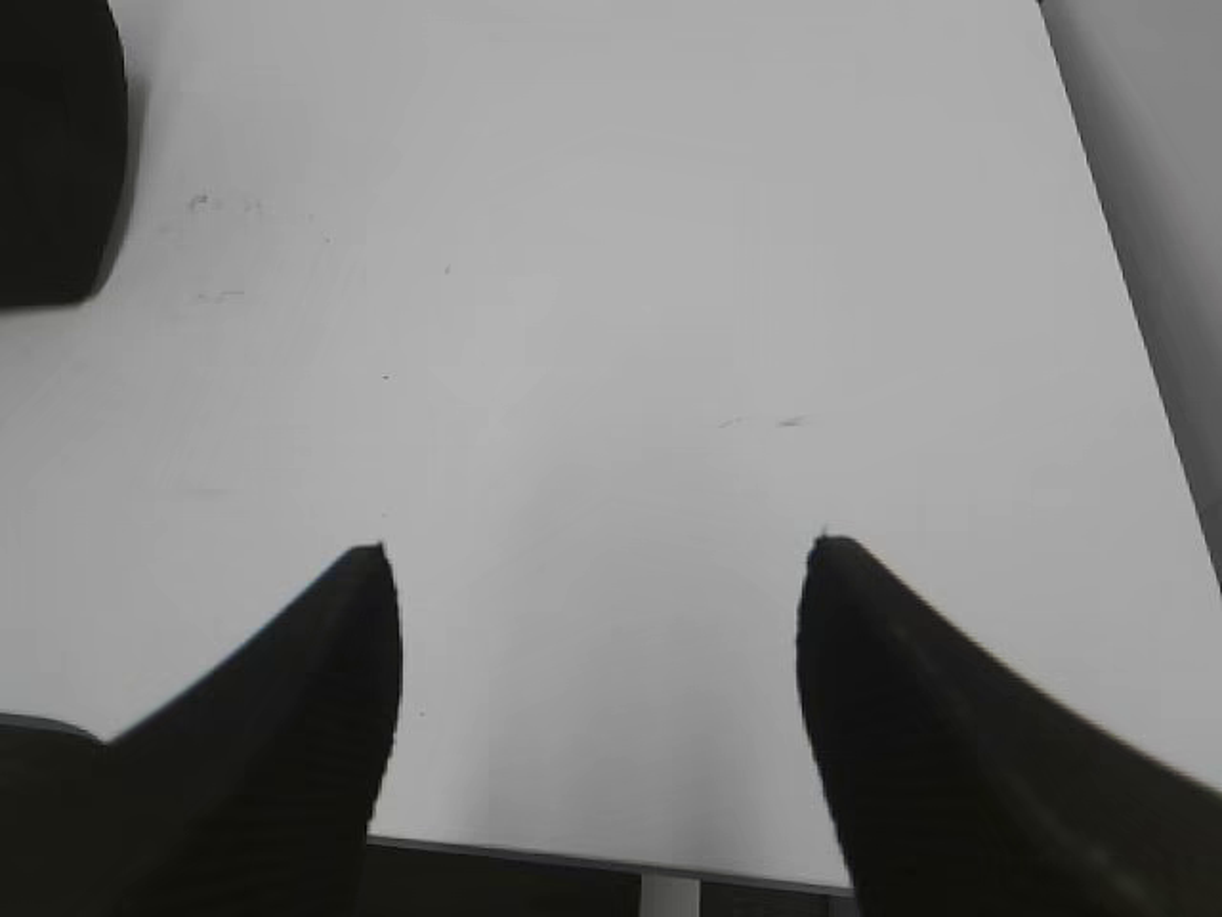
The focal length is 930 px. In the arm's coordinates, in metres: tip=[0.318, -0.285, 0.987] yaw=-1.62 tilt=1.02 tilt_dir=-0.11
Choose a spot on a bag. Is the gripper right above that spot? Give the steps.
Bag: pixel (58, 153)
Spot straight below the gripper: (534, 871)
Error right in the picture ≈ -0.175 m
Error up in the picture ≈ 0.220 m
Picture right, in the arm's axes = (cos(yaw), sin(yaw)) = (cos(-1.62), sin(-1.62)) = (-0.049, -0.999)
Picture up, in the arm's axes = (-sin(yaw), cos(yaw)) = (0.999, -0.049)
Move = error right · picture right + error up · picture up = -0.175 · (-0.049, -0.999) + 0.220 · (0.999, -0.049) = (0.228, 0.164) m
Goal = tip + move = (0.318, -0.285) + (0.228, 0.164) = (0.546, -0.121) m
Length of the move = √(0.228² + 0.164²) = 0.281 m
Lined up (within 0.02 m)? 0.281 ≥ 0.02, so no
